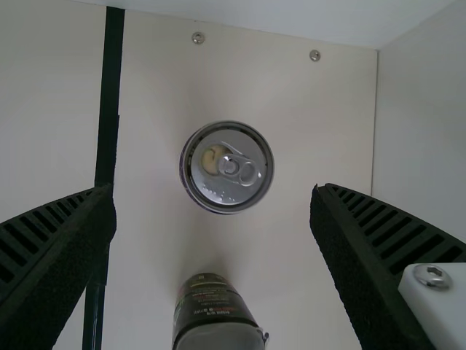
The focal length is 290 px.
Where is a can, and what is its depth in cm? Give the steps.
Location: (227, 158)
Edge pixels: (184, 187), (268, 146)
Span in the image = √((268 - 184)² + (187 - 146)²) = 93 px
Actual span ≈ 5.5 cm
Depth = focal length × actual span / span in the image = 290 × 5.5 / 93 = 17.2 cm
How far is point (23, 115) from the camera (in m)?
0.284
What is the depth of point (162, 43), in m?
0.310
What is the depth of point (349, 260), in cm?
8.0
